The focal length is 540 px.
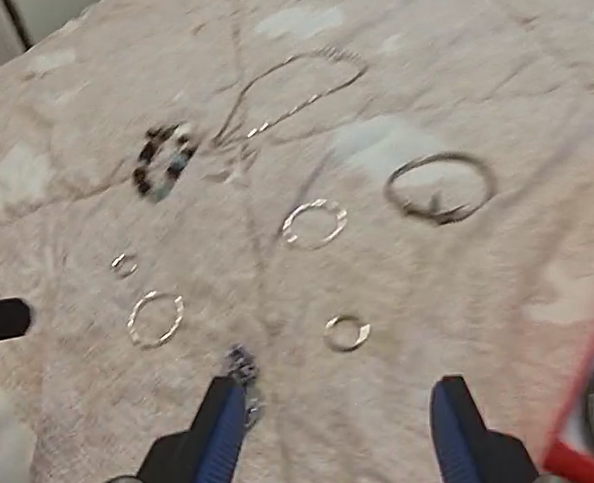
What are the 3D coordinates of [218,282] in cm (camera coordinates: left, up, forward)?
(4.8, -2.5, 32.7)

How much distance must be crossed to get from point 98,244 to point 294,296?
16.8cm

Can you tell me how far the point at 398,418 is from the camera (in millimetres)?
236

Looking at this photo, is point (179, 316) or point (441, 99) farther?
point (441, 99)

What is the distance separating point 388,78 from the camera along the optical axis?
429 millimetres

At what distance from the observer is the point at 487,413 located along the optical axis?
0.737 feet

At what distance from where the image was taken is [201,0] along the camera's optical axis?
0.68 m

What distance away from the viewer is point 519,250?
0.28 m

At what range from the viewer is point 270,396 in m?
0.27

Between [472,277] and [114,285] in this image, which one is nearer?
[472,277]

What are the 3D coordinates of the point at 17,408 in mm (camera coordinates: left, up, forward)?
(183, -106, 300)

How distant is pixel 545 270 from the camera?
0.27 meters

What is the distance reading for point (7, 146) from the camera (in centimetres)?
50.9

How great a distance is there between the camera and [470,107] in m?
0.38

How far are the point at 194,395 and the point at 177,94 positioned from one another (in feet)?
1.00

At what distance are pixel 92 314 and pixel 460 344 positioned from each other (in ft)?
0.78

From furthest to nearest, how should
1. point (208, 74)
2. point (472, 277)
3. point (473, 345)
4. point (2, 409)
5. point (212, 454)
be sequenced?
1. point (208, 74)
2. point (2, 409)
3. point (472, 277)
4. point (473, 345)
5. point (212, 454)

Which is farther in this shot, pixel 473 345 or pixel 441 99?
pixel 441 99

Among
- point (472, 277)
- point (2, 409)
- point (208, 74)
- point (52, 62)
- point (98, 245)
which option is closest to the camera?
point (472, 277)

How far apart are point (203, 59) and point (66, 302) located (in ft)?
0.99

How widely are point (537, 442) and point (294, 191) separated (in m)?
0.22

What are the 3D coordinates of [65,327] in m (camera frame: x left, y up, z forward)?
(0.158, -0.057, 0.337)
